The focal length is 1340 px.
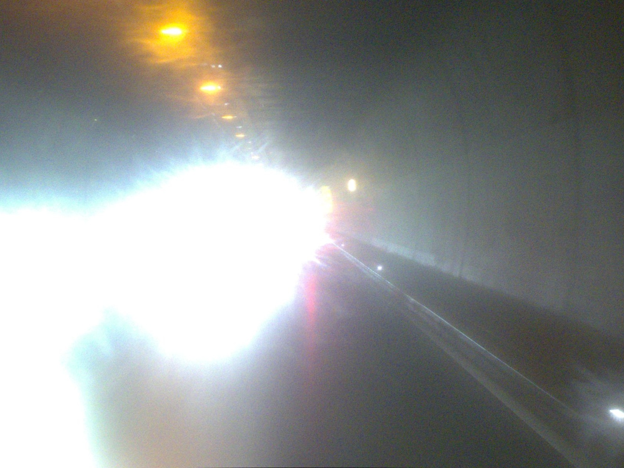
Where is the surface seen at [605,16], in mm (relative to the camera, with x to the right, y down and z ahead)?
(3157, -2318, 14386)

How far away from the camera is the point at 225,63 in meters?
30.8

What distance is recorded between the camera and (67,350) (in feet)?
49.4

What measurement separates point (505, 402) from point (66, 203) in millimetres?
6213

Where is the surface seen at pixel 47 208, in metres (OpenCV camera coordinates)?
(-2.99, -0.28, 15.11)

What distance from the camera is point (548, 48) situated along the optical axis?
58.3ft

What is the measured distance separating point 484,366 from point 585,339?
65.0 inches

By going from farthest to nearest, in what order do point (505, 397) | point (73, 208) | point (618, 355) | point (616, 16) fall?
point (73, 208), point (616, 16), point (618, 355), point (505, 397)

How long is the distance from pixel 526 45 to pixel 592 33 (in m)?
3.93

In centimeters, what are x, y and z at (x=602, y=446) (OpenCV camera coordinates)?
(185, 135, 853)

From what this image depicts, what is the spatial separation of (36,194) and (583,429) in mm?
7765

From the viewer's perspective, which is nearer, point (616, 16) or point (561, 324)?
point (616, 16)

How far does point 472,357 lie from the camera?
46.7ft

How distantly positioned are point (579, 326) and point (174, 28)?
11.7 m

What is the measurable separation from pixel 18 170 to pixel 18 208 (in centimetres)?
44

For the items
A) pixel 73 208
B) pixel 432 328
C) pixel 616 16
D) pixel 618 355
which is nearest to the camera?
pixel 618 355

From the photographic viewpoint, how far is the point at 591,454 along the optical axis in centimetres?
834

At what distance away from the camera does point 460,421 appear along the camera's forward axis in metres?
10.1

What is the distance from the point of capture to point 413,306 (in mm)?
21869

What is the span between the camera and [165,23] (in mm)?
24508

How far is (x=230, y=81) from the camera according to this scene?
35.4m

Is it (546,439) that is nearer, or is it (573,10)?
(546,439)
